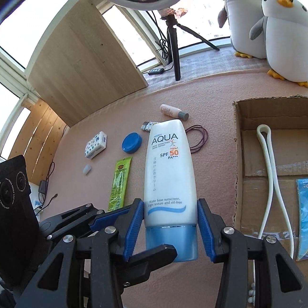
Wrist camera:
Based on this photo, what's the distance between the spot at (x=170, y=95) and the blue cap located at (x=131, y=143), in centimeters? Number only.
15.8
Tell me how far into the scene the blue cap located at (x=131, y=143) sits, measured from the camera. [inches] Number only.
12.7
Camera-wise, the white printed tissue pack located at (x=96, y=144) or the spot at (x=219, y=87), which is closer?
spot at (x=219, y=87)
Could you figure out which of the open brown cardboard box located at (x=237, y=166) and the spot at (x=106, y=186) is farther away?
spot at (x=106, y=186)
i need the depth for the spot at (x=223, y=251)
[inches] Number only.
2.3
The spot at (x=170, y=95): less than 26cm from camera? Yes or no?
No
